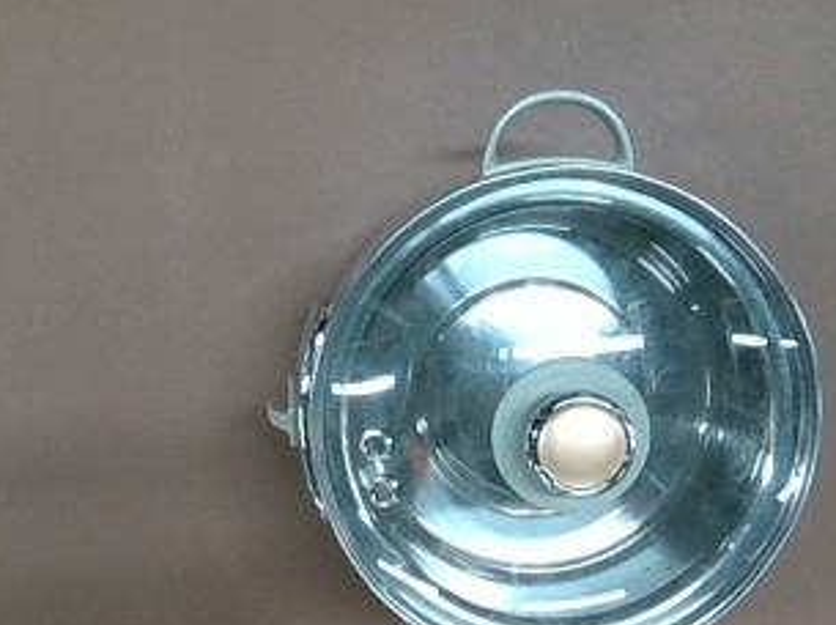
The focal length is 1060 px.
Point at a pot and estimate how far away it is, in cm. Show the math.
Pixel: (555, 412)
Endpoints: (385, 598), (742, 234)
Apparent span = sqrt((742 - 385)**2 + (598 - 234)**2) = 510 px
Real span ~ 23.9 cm
Distance = focal length * real span / apparent span = 1060 * 23.9 / 510 = 49.7 cm
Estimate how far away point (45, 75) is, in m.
0.61
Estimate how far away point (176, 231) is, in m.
0.62
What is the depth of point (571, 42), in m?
0.61
